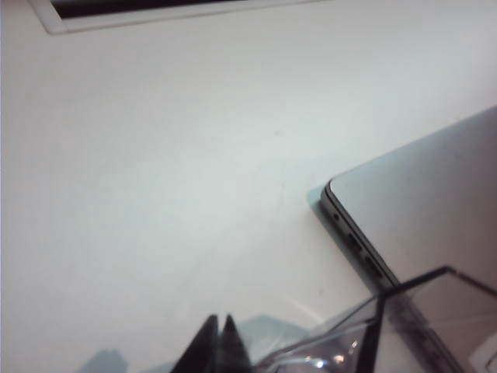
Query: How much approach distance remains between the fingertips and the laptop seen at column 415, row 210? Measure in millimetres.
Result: The along-axis distance from the fingertips to the laptop seen at column 415, row 210 works out to 144 millimetres.
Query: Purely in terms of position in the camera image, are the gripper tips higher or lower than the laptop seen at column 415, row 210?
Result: The gripper tips are lower in the camera image.
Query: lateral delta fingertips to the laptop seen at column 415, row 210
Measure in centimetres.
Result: In the left-right direction, the laptop seen at column 415, row 210 is displaced from the claw by 11.9 centimetres to the right.
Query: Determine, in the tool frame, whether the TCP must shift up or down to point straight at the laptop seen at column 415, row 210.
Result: To aim directly at the laptop seen at column 415, row 210, the end effector must shift, in its own frame, down.
